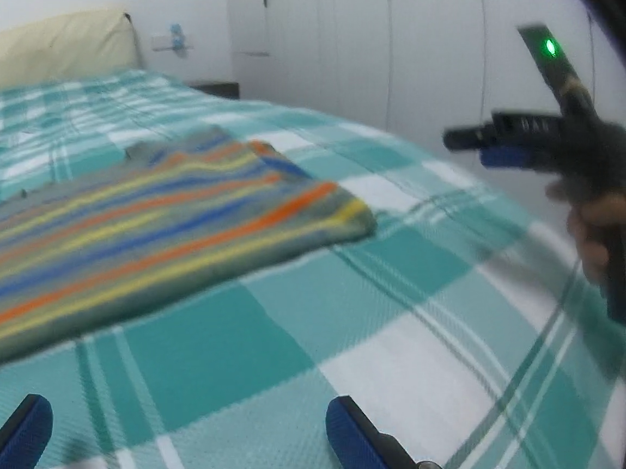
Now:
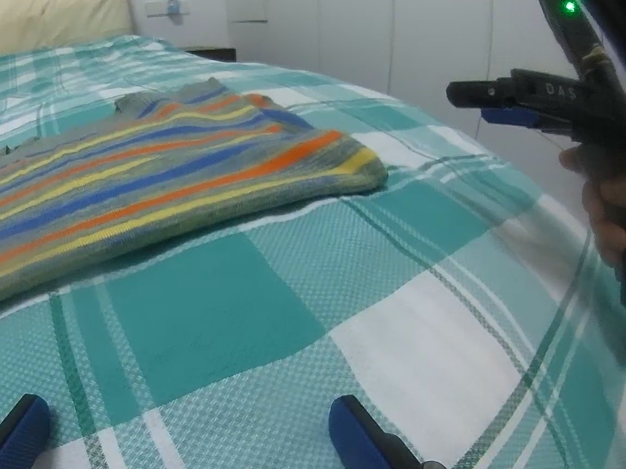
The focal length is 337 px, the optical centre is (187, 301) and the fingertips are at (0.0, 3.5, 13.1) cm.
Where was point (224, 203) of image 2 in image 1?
[226, 260]
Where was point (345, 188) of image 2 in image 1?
[336, 238]
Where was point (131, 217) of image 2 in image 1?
[144, 272]
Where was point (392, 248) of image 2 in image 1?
[378, 293]
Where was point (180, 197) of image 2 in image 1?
[188, 253]
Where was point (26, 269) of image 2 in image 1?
[52, 319]
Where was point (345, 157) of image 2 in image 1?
[337, 208]
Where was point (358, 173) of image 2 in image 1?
[349, 223]
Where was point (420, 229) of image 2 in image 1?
[405, 274]
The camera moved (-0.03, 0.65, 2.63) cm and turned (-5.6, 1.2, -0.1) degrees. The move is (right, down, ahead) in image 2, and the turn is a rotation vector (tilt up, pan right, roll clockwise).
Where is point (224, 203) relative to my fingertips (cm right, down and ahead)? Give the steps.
Match in image 1: (226, 260)
Lens distortion: too large to triangulate
Estimated depth ≈ 17.5 cm
Right of the camera = (x - centre x) * depth / focal length = (224 - 187) * 17.5 / 337 = 1.9 cm
Down from the camera = (y - centre y) * depth / focal length = (203 - 301) * 17.5 / 337 = -5.1 cm
Offset = (right, down, depth) - fingertips = (1.9, -5.1, 17.5) - (0.0, 3.5, 13.1) = (1.9, -8.6, 4.4) cm
Between the fingers? no
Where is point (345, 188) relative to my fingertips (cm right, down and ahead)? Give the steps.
Match in image 1: (336, 238)
Lens distortion: too large to triangulate
Estimated depth ≈ 19.1 cm
Right of the camera ≈ 10.1 cm
Down from the camera ≈ -7.3 cm
Offset = (right, down, depth) - fingertips = (10.1, -7.3, 19.1) - (0.0, 3.5, 13.1) = (10.1, -10.8, 6.0) cm
Between the fingers? no
